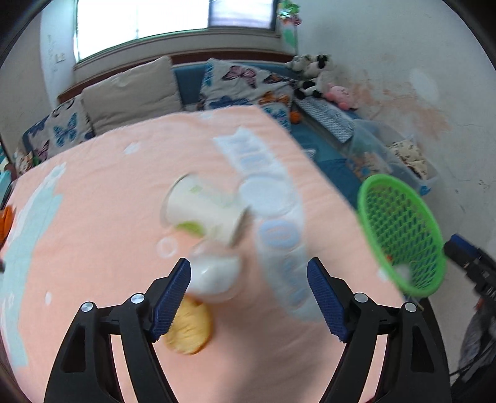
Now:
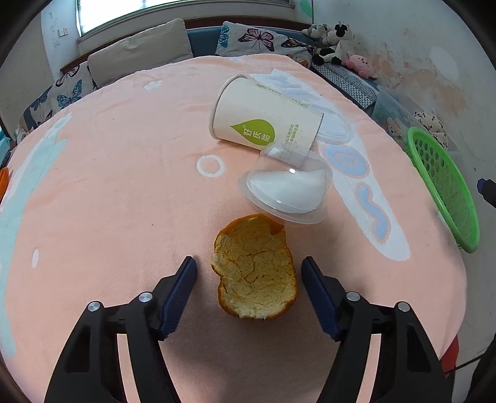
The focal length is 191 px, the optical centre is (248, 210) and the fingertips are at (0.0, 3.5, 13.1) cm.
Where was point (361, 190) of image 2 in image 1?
[286, 263]
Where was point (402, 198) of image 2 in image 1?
[332, 264]
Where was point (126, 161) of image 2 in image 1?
[110, 233]
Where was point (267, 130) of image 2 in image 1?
[201, 226]
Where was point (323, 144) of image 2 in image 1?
[259, 222]
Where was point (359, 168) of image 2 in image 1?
[290, 240]
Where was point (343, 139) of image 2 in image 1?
[282, 211]
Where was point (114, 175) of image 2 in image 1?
[101, 245]
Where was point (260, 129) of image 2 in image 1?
[197, 225]
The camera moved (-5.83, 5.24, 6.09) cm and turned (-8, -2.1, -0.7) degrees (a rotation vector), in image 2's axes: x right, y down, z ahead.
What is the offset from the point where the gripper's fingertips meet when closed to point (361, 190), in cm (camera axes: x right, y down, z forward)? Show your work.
In image 1: (286, 263)
Lens distortion: too large to triangulate
Depth by eye ≈ 16.2 cm
Right of the camera ≈ 11.1 cm
Down from the camera ≈ -2.0 cm
Offset = (right, down, depth) − fingertips = (11.1, -2.0, 16.2) − (0.0, 3.5, 13.1) = (11.1, -5.5, 3.1) cm
Is that point where the fingertips would close? no
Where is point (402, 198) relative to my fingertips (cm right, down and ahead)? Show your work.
In image 1: (332, 264)
Lens distortion: too large to triangulate
Depth by eye ≈ 16.2 cm
Right of the camera ≈ 17.4 cm
Down from the camera ≈ -1.4 cm
Offset = (right, down, depth) − fingertips = (17.4, -1.4, 16.2) − (0.0, 3.5, 13.1) = (17.4, -4.9, 3.1) cm
Is that point where the fingertips would close? no
